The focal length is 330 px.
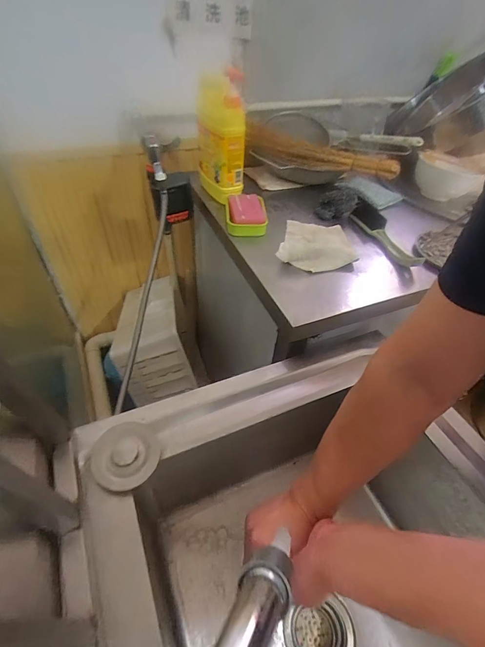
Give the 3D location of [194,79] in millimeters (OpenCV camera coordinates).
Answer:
(-115, -590, 809)

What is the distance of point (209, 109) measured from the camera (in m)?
0.617

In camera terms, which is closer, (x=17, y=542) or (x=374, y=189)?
(x=17, y=542)

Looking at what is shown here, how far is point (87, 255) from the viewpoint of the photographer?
1002 millimetres

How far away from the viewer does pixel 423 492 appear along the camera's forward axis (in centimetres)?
54.0

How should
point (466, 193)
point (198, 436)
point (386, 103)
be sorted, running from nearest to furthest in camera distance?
point (198, 436) → point (466, 193) → point (386, 103)

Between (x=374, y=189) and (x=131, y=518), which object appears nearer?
(x=131, y=518)

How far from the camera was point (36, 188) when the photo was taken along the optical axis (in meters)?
0.784

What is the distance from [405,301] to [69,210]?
0.821m

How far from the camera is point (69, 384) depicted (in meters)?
1.032

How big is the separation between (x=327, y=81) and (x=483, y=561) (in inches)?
41.54

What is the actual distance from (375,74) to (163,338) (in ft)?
3.037

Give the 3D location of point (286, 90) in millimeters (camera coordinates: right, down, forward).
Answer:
(116, -619, 890)

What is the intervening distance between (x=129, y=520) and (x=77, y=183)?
0.735m

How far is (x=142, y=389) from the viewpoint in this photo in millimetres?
811

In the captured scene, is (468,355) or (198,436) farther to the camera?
(198,436)

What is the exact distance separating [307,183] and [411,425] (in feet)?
2.073

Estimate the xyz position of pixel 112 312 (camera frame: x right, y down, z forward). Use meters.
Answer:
(-0.453, -0.038, 1.169)

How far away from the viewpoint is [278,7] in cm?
62.6

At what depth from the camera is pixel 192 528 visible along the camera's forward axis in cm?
59.4

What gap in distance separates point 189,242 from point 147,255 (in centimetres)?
15.7

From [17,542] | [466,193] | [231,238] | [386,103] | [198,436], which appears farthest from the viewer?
[386,103]

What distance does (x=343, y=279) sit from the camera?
61.0 centimetres
